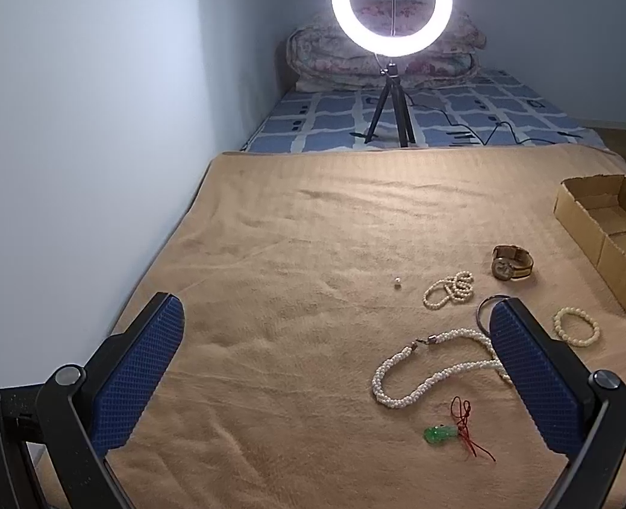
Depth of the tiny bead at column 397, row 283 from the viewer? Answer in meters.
Roughly 0.467m.
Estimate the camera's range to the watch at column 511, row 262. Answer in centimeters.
Roughly 46.4cm.
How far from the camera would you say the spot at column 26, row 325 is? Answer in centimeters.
Roughly 30.7cm.
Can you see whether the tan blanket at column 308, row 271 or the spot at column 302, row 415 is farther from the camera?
The tan blanket at column 308, row 271.
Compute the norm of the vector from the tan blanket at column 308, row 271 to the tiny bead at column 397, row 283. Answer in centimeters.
Roughly 12.0cm.
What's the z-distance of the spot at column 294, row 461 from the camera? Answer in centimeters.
Roughly 30.4cm.
